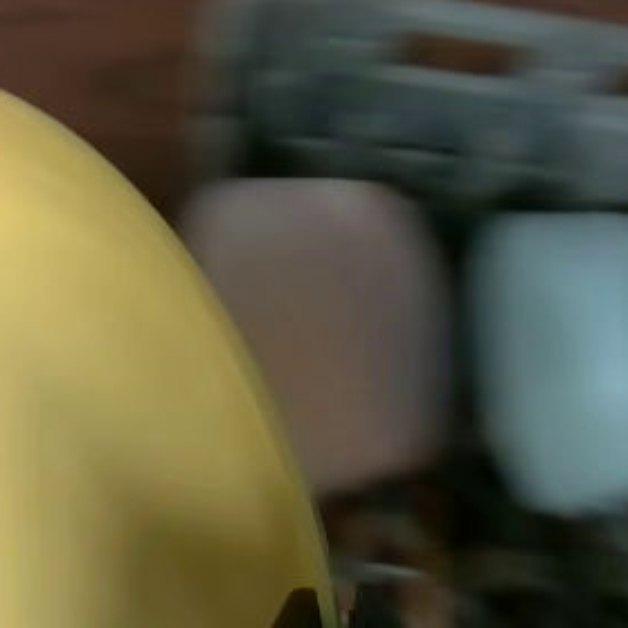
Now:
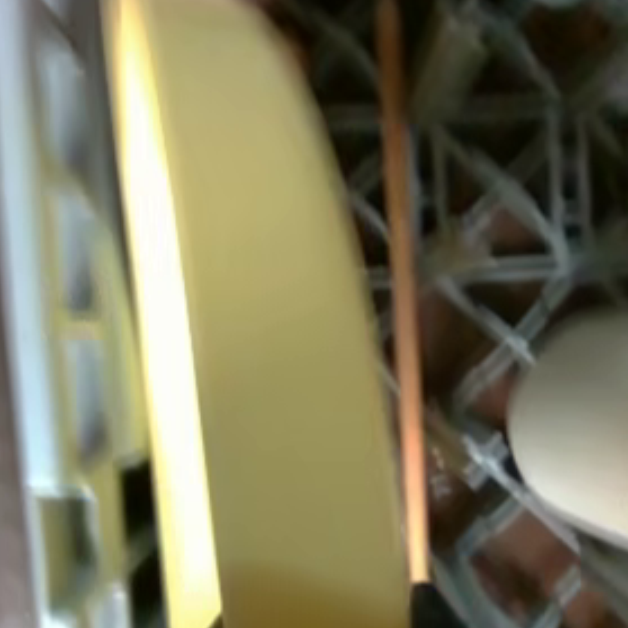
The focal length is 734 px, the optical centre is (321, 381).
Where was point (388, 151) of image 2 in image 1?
[416, 605]
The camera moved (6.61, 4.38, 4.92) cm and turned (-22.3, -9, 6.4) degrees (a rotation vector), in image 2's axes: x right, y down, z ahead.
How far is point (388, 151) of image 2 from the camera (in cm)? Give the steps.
Match in image 1: (416, 605)
Lens distortion: small
Corrected for the turn = (416, 605) rotated by (22.3, 9, -6.4) degrees = (541, 297)
Shift in x = 541 - 388 = 153 px
Pixels from centre = 541 - 321 = 220 px
Depth = (focal length × move right - pixels from centre × move ahead) / shift = (734 × 6.61 - 220 × 4.92) / 153 = (4851.74 - 1082.4) / 153 = 3769.34 / 153 = 24.6 cm
